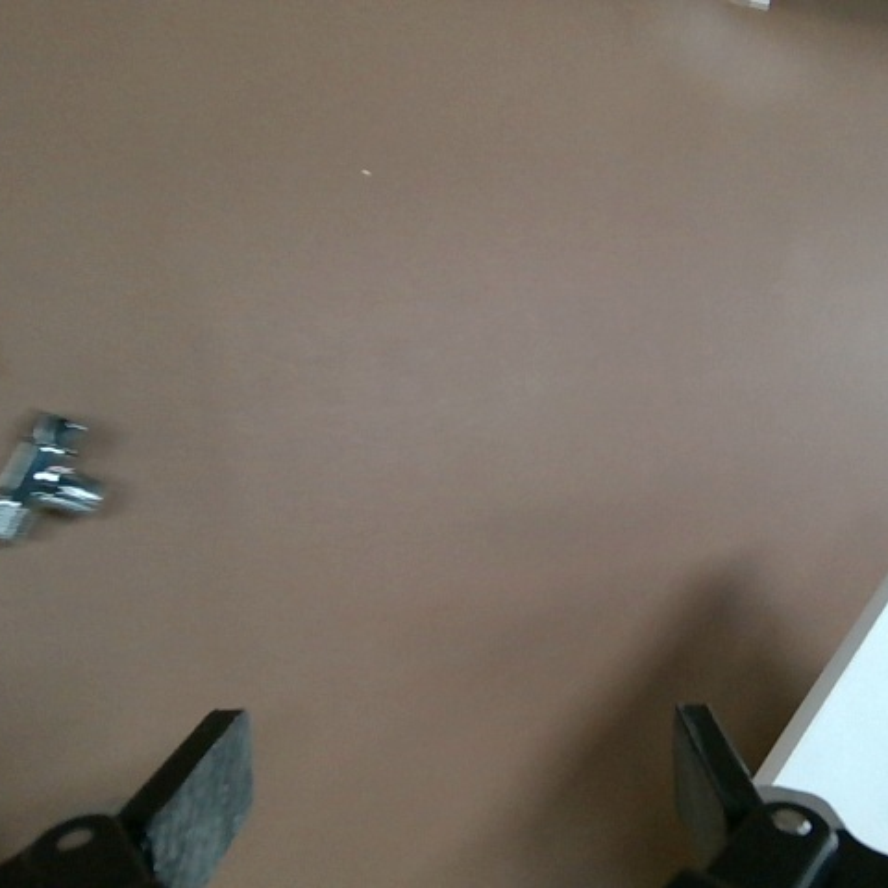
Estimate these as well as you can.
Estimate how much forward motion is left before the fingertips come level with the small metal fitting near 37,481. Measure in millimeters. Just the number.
157

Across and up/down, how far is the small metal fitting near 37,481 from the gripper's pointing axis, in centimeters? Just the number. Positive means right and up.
(-20.1, 3.5)

